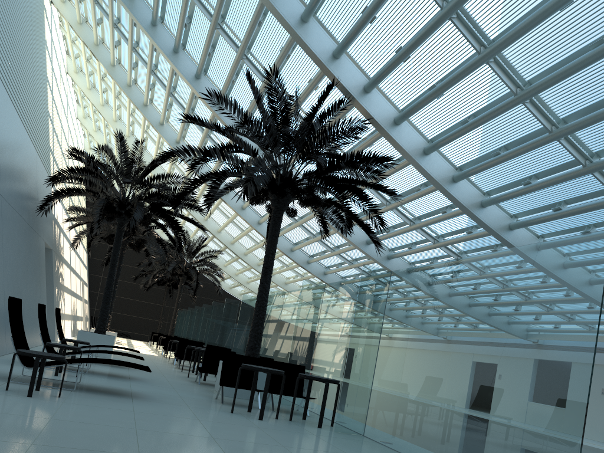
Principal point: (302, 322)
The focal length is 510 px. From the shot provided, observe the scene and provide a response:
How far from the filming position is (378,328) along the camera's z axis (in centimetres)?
815

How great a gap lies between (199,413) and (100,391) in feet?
5.38

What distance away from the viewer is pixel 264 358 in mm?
12172

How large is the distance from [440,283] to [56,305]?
1626 centimetres

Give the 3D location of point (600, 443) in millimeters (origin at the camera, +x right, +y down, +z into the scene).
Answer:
(9669, 3926, 16676)

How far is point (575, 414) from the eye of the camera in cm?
451

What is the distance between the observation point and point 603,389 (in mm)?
17632

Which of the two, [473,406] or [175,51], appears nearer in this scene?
[473,406]

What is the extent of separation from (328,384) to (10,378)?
4507 mm

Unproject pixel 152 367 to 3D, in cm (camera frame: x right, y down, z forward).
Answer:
(-416, 127, 1430)

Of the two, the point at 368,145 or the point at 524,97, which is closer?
the point at 524,97

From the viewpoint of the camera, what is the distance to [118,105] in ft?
83.2

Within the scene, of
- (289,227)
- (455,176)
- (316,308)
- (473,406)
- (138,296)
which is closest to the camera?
(473,406)

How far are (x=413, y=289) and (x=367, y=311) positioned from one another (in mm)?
903

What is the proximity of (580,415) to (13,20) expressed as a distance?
14776 mm

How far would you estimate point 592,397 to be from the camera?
1796 centimetres

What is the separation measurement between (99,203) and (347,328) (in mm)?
8654

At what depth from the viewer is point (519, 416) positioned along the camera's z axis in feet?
16.8

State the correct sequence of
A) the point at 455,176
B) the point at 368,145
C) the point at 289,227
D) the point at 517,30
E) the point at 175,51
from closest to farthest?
the point at 517,30
the point at 455,176
the point at 368,145
the point at 175,51
the point at 289,227

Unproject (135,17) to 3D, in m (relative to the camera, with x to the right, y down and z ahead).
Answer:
(-4.99, -9.14, 15.44)

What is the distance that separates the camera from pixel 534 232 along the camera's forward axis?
505 inches

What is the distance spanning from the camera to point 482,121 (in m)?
9.84
